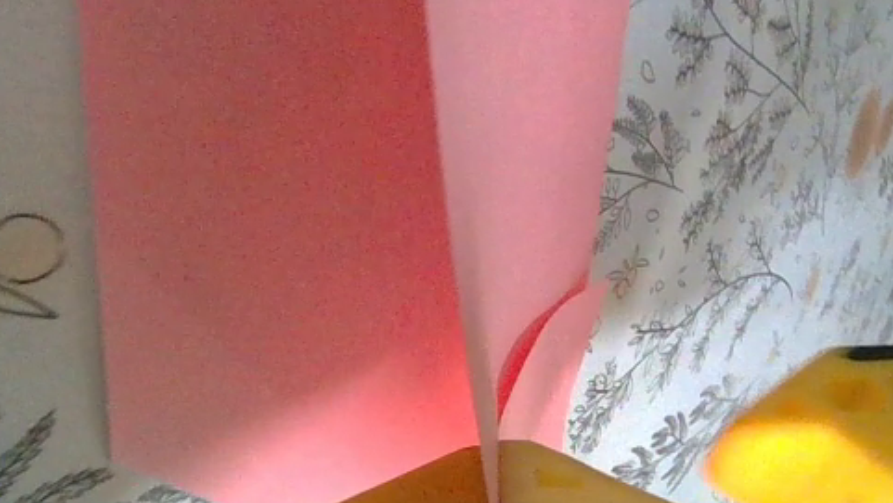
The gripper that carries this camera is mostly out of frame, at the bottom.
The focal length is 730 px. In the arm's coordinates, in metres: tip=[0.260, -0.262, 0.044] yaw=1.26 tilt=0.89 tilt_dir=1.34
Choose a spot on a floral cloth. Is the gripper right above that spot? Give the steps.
Floral cloth: at (812, 39)
Going straight down, the gripper lands at: (362, 402)
Offset right in the image ≈ 0.184 m
Offset up in the image ≈ 0.032 m
Image right, in the arm's axes = (cos(yaw), sin(yaw)) = (cos(1.26), sin(1.26)) = (0.306, 0.952)
Image up, in the arm's axes = (-sin(yaw), cos(yaw)) = (-0.952, 0.306)
Move = offset right · image right + offset up · image up = 0.184 · (0.306, 0.952) + 0.032 · (-0.952, 0.306) = (0.026, 0.185) m
New position = tip + move = (0.260, -0.262) + (0.026, 0.185) = (0.286, -0.077) m
Length of the move = √(0.026² + 0.185²) = 0.187 m
Lined up (within 0.02 m)? 0.187 ≥ 0.02, so no
